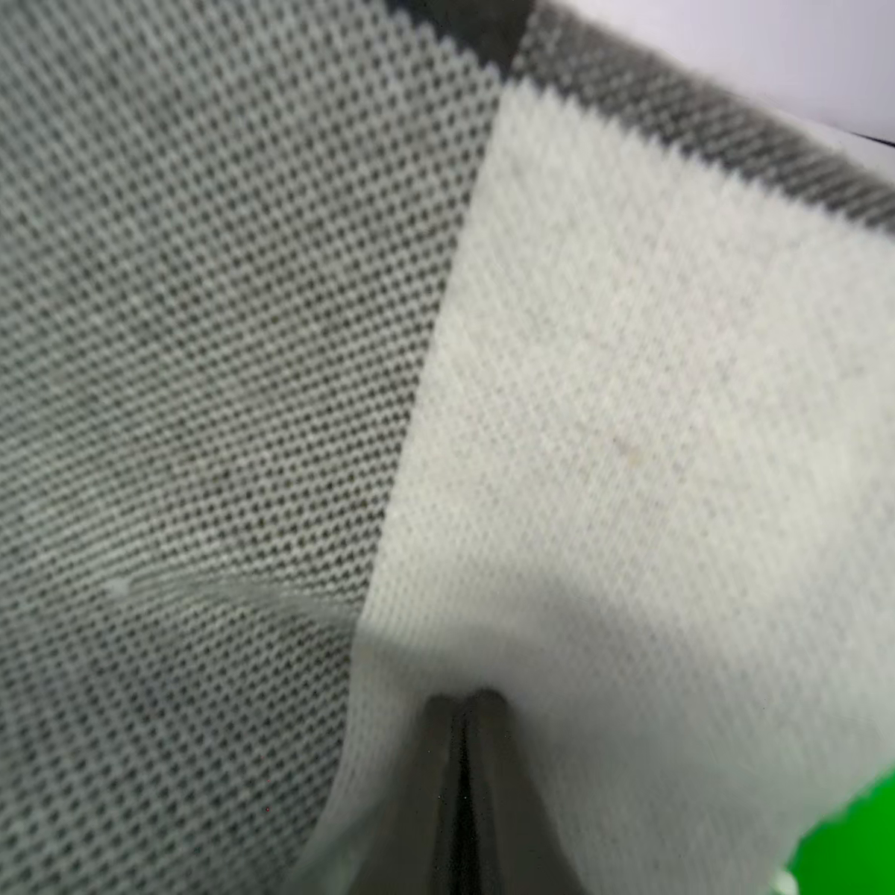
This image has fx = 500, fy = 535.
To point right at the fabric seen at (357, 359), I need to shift 14 millimeters to the left and 67 millimeters up.
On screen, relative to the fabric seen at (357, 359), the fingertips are lower.
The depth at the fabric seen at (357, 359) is 66 millimeters.
